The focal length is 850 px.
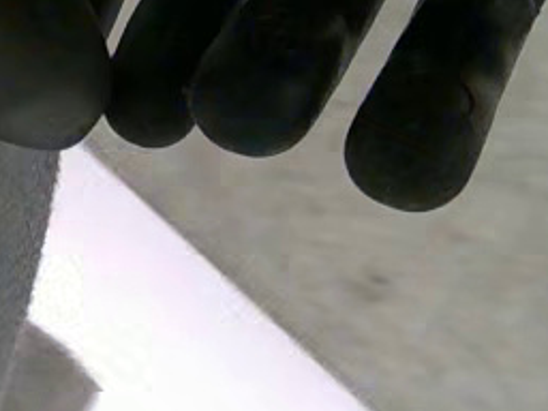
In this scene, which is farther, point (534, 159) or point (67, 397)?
point (534, 159)

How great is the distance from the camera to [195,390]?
48.9cm

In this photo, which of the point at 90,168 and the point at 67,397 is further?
the point at 90,168

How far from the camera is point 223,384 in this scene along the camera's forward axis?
51.7 centimetres

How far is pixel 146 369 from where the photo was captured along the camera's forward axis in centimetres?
47.1

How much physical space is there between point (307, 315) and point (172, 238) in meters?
0.119

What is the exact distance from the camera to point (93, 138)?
70.6 cm

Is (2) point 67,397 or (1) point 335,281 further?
(1) point 335,281

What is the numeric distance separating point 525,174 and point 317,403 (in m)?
0.209

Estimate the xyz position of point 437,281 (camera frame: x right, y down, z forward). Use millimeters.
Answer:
(114, 54, 625)

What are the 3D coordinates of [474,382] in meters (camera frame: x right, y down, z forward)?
(0.139, 0.125, 0.621)

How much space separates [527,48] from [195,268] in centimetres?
27.7

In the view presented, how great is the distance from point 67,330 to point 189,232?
245mm

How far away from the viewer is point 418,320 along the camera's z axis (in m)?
0.631

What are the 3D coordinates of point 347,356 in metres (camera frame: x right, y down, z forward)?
(0.054, 0.114, 0.649)

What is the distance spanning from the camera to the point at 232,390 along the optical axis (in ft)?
1.705

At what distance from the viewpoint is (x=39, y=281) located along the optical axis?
0.471m

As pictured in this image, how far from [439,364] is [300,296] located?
0.112 m

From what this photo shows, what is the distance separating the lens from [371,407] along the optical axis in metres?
0.643

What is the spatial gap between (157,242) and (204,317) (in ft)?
0.278

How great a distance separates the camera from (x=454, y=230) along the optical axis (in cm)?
61.9
